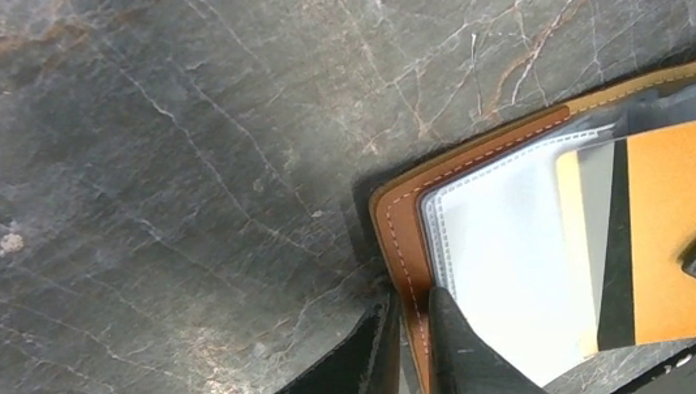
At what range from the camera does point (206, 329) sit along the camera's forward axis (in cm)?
13.4

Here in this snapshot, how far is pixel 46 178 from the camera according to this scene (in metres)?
0.107

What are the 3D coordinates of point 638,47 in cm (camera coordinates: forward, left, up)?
(14.0, -7.6, 3.9)

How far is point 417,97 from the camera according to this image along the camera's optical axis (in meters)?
0.125

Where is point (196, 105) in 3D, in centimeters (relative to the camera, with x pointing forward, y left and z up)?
(11.0, 2.8, 1.7)

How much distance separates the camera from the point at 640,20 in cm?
13.7

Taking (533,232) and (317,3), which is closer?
(317,3)

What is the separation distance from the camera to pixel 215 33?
0.347 feet

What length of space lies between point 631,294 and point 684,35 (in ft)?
0.253

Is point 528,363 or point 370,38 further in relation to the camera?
point 528,363

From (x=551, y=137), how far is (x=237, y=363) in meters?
0.096

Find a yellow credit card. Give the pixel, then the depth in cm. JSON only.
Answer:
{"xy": [692, 221], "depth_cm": 14.9}

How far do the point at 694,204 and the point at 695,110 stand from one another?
0.085 feet

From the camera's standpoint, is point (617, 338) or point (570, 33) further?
point (617, 338)

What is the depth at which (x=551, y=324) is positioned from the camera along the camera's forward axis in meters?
0.168

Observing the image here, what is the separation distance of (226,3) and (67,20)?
0.025 meters

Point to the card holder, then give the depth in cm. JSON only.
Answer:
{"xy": [395, 227], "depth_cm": 13.3}

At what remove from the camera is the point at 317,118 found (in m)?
0.120

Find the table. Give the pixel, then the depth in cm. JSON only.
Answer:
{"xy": [119, 110], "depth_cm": 10.6}

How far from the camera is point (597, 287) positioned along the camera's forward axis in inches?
6.49
